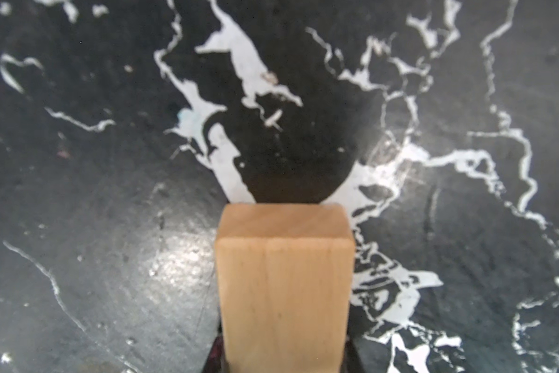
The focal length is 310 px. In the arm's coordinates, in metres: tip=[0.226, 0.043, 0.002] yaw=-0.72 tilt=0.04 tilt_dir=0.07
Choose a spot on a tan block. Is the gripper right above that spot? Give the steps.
Tan block: at (285, 287)
Spot straight below the gripper: (291, 353)
Offset right in the picture ≈ -0.002 m
Offset up in the picture ≈ 0.038 m
Picture right, in the arm's axes = (cos(yaw), sin(yaw)) = (cos(-0.72), sin(-0.72)) = (0.752, -0.659)
Picture up, in the arm's axes = (-sin(yaw), cos(yaw)) = (0.659, 0.752)
Move = offset right × picture right + offset up × picture up = -0.002 × (0.752, -0.659) + 0.038 × (0.659, 0.752) = (0.024, 0.030) m
New position = tip + move = (0.226, 0.043) + (0.024, 0.030) = (0.250, 0.073) m
Length of the move = √(0.024² + 0.030²) = 0.038 m
Lined up (within 0.02 m)? 0.038 ≥ 0.02, so no
